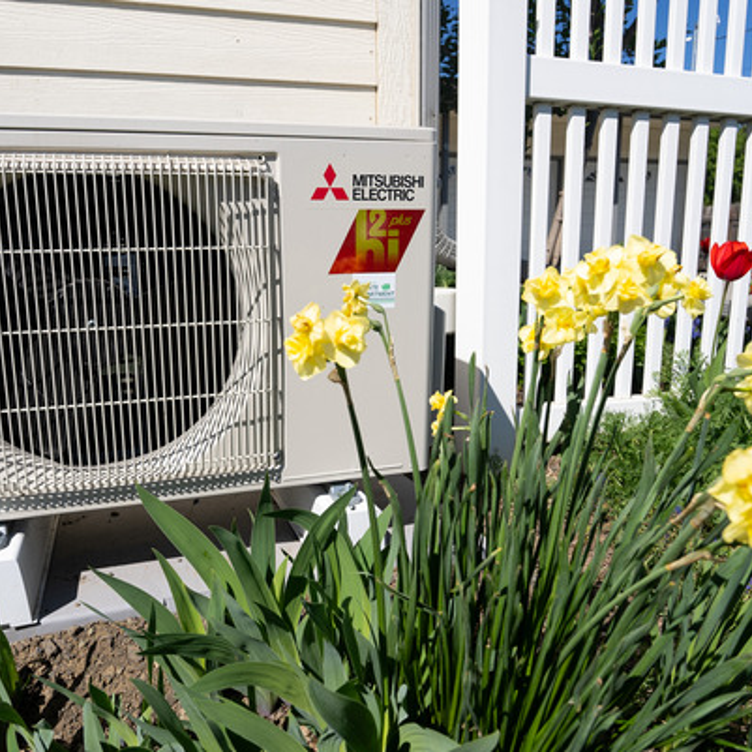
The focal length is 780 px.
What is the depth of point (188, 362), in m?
0.987
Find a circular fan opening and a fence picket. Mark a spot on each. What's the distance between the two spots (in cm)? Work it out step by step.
Circular fan opening: at (85, 317), depth ≈ 94.6 cm
Fence picket: at (571, 220), depth ≈ 145.4 cm
Difference in the image plane ≈ 81.0 cm
Depth difference = 145.4 − 94.6 = 50.8 cm
Distance = √(difference in the image plane² + depth difference²) = √(81.0² + 50.8²) = 95.6 cm
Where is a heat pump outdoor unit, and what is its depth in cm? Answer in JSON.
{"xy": [105, 306], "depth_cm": 95.4}
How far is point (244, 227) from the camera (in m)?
0.968
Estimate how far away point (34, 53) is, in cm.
136.5
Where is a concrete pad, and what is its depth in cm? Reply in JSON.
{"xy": [68, 563], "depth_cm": 115.6}
